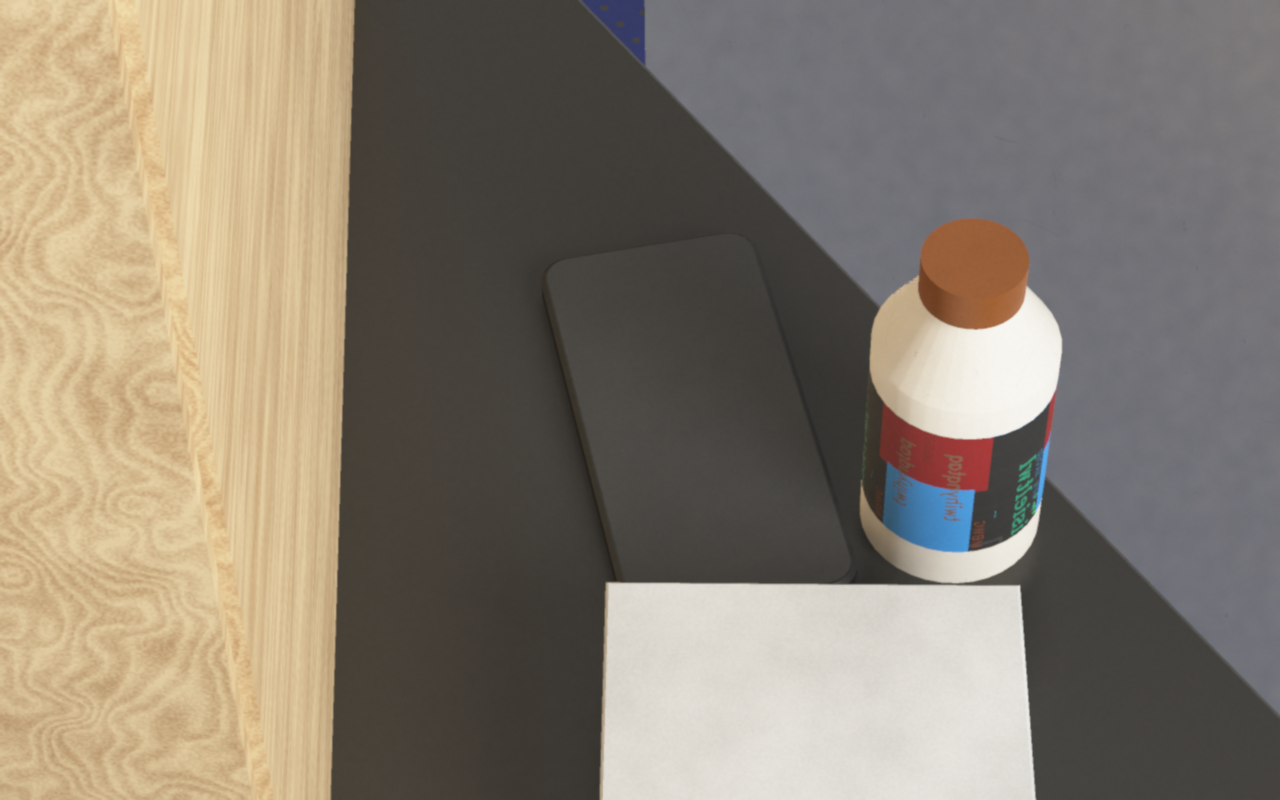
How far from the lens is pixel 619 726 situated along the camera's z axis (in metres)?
0.887

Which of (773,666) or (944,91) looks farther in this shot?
(944,91)

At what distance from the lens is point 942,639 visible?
0.905m

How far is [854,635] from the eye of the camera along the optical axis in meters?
0.906

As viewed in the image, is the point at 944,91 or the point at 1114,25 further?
the point at 944,91

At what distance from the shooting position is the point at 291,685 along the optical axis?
0.819 m

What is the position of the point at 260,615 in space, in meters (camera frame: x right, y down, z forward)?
(-0.087, 0.049, 0.749)

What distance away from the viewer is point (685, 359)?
1018 millimetres

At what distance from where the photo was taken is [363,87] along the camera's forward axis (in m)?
1.108

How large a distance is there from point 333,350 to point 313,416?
82mm

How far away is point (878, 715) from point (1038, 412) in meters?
0.102

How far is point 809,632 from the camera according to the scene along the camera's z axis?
2.975 ft

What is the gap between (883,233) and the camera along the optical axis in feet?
5.421

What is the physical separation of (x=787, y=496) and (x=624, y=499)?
0.161 ft

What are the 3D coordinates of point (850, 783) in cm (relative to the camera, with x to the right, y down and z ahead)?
(5.6, 10.3, 87.5)

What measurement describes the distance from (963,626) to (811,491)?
92 millimetres

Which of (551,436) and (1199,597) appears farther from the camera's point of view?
(1199,597)

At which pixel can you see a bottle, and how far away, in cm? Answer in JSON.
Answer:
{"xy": [959, 408], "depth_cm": 91.1}
